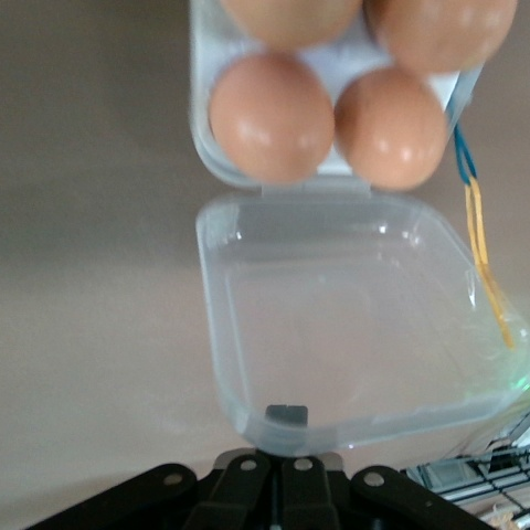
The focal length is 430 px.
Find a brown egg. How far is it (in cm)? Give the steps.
Pixel: (431, 35)
Opposite edges: (377, 37), (505, 37)
Apparent size = 505 - 377 = 128 px
Real size ≈ 3.8 cm
Distance = focal length * real size / apparent size = 430 * 3.8 / 128 = 12.8 cm
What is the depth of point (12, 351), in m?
0.262
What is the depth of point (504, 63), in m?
0.197
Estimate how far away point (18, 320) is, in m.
0.245
